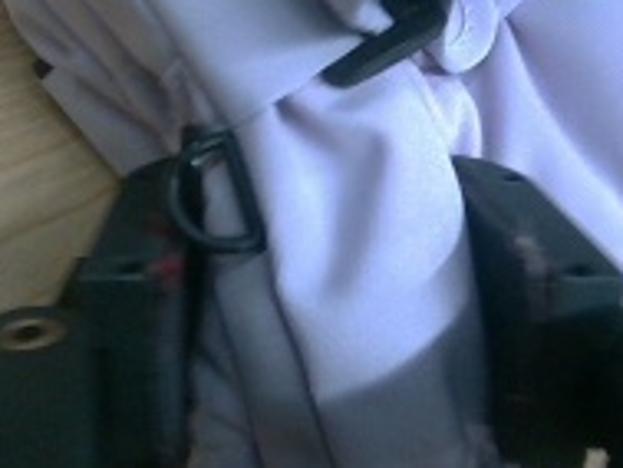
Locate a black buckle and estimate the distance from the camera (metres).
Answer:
(387, 31), 0.088 metres

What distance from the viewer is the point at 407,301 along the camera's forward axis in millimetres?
84

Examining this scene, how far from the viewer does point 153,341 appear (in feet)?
0.235

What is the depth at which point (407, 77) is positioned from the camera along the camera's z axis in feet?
0.302

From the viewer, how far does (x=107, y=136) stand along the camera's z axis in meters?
0.094

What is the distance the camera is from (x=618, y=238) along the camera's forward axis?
0.388ft

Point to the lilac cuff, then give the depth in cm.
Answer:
[611,110], 12.2 cm

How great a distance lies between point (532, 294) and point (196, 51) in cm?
4.8

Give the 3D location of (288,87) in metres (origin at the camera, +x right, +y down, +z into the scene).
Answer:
(-0.003, -0.018, 0.086)

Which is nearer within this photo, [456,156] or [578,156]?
[456,156]

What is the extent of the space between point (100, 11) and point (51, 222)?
0.106 ft

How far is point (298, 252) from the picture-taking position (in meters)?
0.083

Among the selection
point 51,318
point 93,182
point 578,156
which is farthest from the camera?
point 578,156

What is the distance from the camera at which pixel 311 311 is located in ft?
0.265

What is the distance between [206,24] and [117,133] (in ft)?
0.063

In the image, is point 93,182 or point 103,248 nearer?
point 103,248

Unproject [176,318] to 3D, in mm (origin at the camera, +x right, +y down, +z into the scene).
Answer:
(-14, 9, 76)

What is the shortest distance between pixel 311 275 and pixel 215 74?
27mm

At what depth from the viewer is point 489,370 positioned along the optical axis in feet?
0.280
